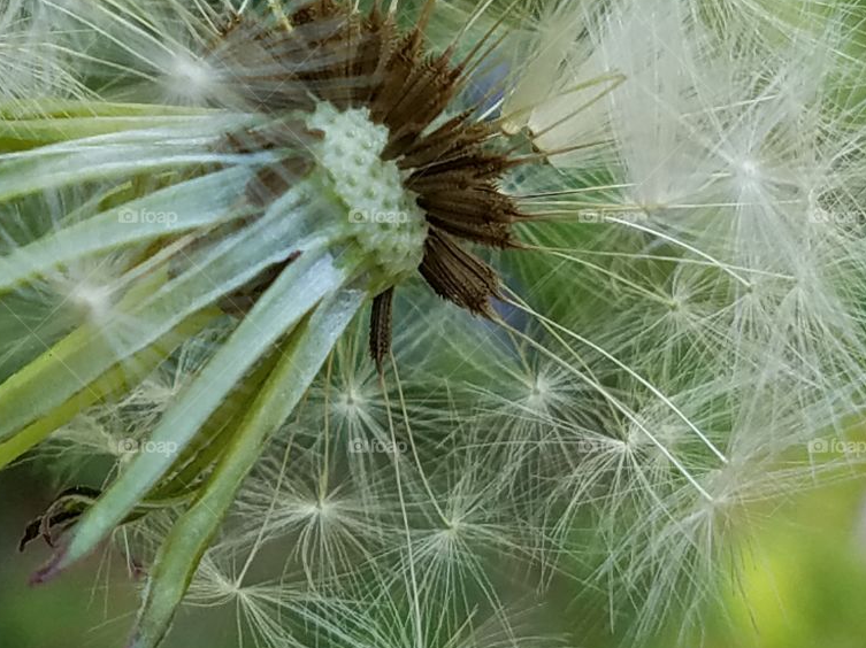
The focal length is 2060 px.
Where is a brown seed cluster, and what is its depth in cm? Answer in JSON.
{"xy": [408, 118], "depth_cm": 8.2}
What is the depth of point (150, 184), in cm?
8.1
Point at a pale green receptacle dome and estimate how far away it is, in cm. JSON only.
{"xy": [370, 191], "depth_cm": 8.0}
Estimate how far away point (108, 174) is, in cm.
7.9
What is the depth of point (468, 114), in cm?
8.2
